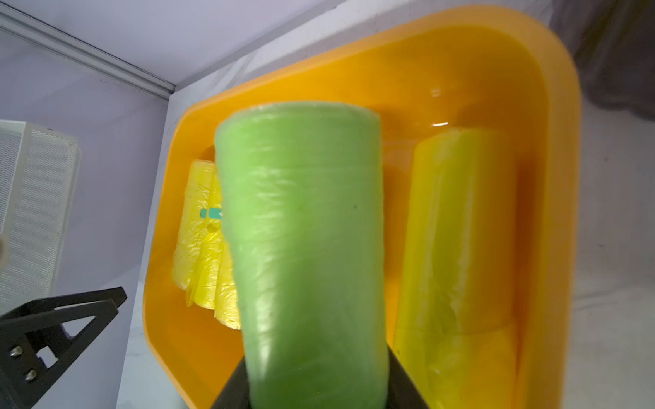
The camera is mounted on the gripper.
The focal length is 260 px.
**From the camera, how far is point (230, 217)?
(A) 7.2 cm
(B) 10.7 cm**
A

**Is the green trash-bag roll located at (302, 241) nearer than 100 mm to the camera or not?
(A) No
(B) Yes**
B

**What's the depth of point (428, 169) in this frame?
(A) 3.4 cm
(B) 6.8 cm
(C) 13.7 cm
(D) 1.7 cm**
C

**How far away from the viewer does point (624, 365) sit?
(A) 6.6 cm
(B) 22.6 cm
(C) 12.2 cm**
C

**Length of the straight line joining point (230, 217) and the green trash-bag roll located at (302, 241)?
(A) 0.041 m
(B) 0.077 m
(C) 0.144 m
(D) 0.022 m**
D

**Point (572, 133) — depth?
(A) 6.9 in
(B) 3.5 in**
B

